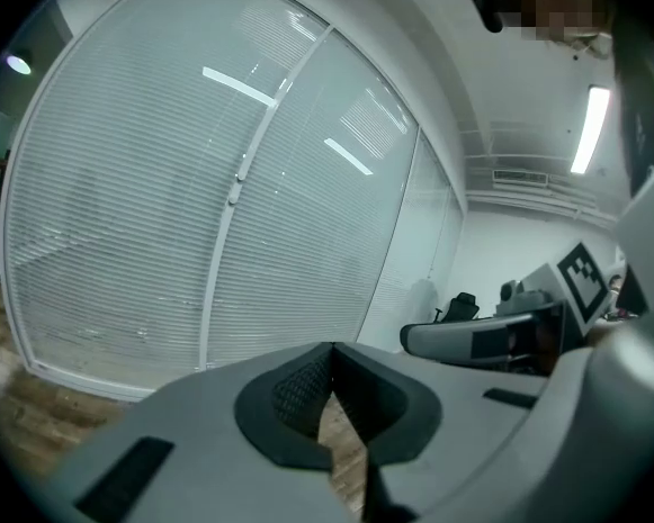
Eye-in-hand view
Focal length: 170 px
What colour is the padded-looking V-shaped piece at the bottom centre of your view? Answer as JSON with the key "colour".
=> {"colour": "black"}
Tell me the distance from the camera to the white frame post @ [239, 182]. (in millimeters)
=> 632 mm
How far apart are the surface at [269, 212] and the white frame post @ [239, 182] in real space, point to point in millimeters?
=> 188 mm
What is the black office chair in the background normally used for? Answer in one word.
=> Sitting
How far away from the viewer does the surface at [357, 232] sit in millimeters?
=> 1114 mm
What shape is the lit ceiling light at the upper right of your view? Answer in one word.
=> Rectangular
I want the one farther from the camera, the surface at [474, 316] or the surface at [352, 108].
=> the surface at [474, 316]
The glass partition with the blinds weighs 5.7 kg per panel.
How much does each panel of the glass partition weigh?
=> 5.7 kg per panel
